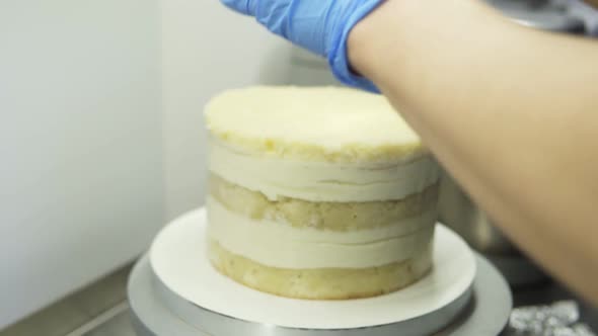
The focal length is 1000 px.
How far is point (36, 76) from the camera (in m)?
0.75
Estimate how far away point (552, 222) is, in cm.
48.4
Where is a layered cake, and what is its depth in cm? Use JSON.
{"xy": [318, 192], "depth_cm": 67.8}
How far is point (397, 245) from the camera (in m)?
0.71
